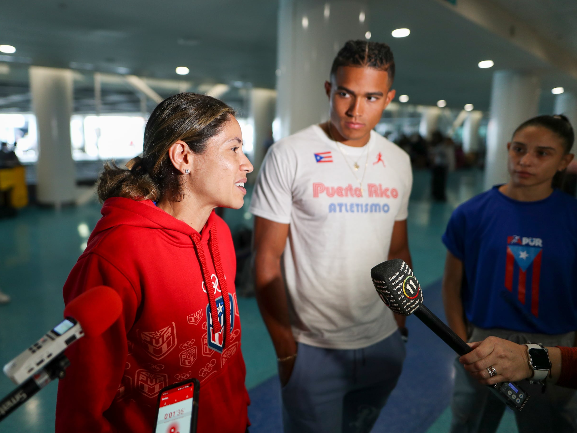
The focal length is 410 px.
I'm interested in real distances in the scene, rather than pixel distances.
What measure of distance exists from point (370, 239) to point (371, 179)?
23 cm

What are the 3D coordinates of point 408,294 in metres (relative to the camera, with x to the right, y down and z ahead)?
(0.26, 0.17, 0.88)

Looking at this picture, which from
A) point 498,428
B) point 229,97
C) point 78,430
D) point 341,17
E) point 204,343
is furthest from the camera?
point 229,97

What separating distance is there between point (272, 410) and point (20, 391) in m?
2.10

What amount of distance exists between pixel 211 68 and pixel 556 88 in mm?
9227

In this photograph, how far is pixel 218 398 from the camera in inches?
42.9

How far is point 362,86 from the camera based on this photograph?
1424 millimetres

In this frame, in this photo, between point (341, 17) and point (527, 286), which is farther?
point (341, 17)

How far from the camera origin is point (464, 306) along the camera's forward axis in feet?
5.54

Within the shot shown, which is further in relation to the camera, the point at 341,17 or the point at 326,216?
the point at 341,17

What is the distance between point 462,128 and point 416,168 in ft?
36.0

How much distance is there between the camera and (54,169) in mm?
9058

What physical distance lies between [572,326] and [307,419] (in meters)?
1.02

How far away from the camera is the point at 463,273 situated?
1702 millimetres

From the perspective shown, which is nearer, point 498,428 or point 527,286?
point 527,286

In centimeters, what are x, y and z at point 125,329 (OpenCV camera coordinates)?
(-36, 25, 90)

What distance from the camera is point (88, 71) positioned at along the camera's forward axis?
9437mm

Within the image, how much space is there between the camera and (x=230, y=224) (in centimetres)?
683

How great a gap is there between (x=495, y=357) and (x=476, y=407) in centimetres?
78

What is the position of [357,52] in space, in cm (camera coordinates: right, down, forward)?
(24, -56, 142)

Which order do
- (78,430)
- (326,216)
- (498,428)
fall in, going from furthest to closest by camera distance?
(498,428), (326,216), (78,430)

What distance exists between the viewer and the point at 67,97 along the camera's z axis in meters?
9.06

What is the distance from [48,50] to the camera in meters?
7.24
